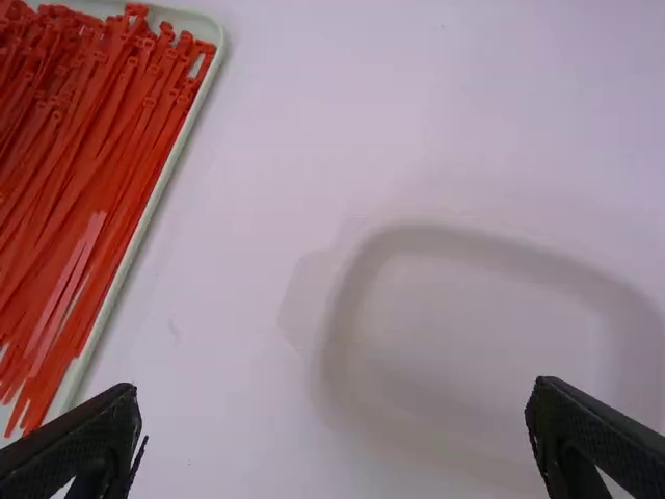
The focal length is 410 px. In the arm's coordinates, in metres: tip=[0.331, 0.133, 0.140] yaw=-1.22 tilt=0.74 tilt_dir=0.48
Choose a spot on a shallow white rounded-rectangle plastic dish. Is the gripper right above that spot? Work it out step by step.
Shallow white rounded-rectangle plastic dish: pixel (206, 28)
Spot straight below the gripper: (369, 383)
Offset right in the image ≈ -0.130 m
Offset up in the image ≈ 0.289 m
Image right, in the arm's axes = (cos(yaw), sin(yaw)) = (cos(-1.22), sin(-1.22)) = (0.344, -0.939)
Image up, in the arm's axes = (-sin(yaw), cos(yaw)) = (0.939, 0.344)
Move = offset right × image right + offset up × image up = -0.130 × (0.344, -0.939) + 0.289 × (0.939, 0.344) = (0.227, 0.221) m
Goal = tip + move = (0.331, 0.133) + (0.227, 0.221) = (0.558, 0.354) m
Length of the move = √(0.227² + 0.221²) = 0.317 m
Lined up (within 0.02 m)? 0.317 ≥ 0.02, so no
